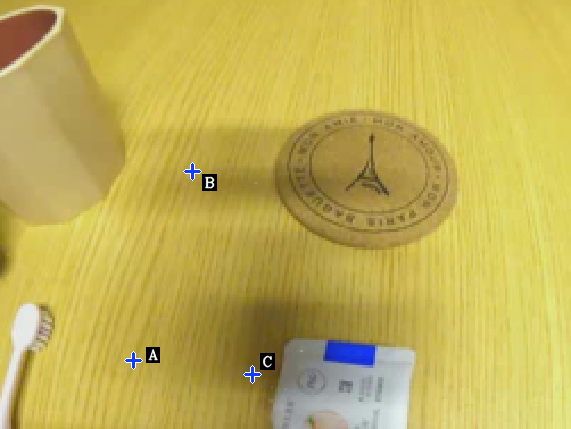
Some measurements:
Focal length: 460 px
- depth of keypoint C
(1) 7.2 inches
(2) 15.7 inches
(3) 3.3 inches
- 1
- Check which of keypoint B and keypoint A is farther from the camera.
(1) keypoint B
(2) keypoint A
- 1
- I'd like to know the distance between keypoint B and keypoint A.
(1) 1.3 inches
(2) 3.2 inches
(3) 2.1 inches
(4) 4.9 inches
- 4
